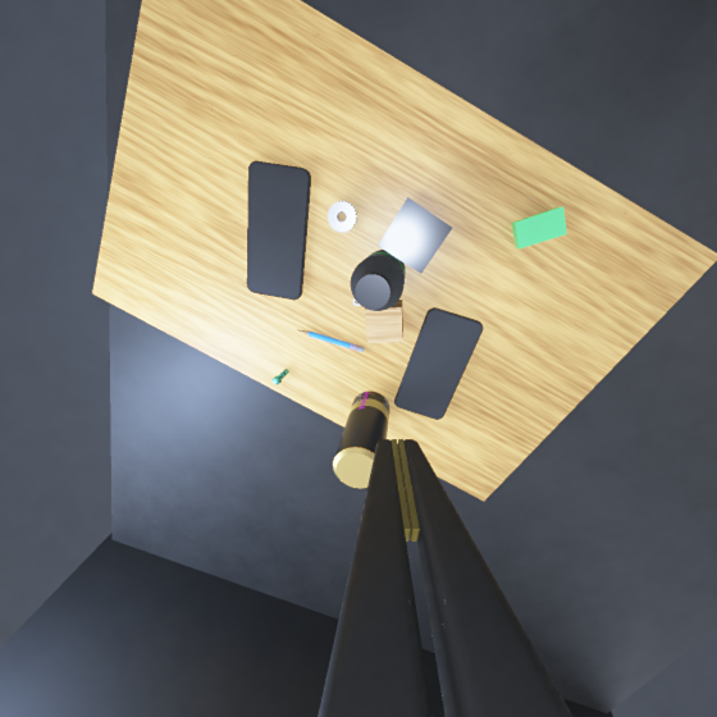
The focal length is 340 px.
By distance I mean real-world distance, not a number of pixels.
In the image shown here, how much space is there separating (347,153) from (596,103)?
0.240 metres

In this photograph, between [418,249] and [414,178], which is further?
[414,178]

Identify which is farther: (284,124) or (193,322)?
(193,322)

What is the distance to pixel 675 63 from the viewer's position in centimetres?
29.9

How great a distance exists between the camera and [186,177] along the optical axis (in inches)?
15.50

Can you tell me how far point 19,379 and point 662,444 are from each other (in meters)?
2.281

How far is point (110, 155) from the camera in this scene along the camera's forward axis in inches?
15.68

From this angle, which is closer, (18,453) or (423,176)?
(423,176)

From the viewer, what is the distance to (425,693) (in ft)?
0.234

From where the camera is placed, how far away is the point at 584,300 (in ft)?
1.251

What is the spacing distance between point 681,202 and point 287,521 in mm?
673

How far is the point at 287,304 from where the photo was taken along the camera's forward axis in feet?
1.424

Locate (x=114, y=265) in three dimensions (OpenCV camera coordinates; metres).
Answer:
(-0.326, -0.124, 0.449)

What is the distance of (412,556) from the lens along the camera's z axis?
0.571 m

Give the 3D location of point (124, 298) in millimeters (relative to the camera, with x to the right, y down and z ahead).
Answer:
(-323, -82, 465)

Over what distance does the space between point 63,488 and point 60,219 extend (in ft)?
4.704

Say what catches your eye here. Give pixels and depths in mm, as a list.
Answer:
- phone (437, 362): 426 mm
- gear (336, 213): 376 mm
- pen (333, 341): 436 mm
- can (361, 438): 358 mm
- bottle (375, 283): 282 mm
- cube (386, 324): 383 mm

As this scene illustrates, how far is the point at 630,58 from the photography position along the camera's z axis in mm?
302
